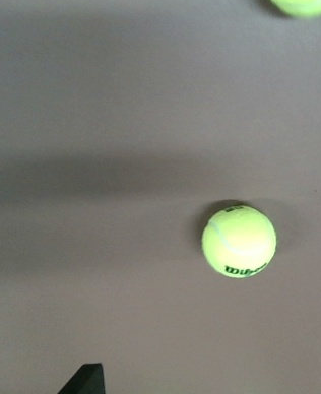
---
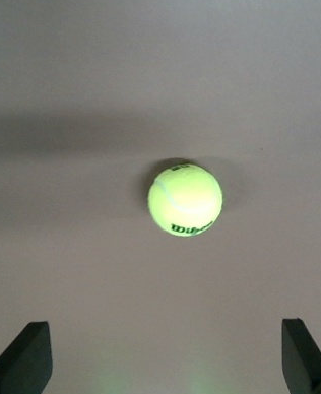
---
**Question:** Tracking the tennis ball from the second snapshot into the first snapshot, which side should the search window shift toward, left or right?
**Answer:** right

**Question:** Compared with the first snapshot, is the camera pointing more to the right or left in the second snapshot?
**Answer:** right

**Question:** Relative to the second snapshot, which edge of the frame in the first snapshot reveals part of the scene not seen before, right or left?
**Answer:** left

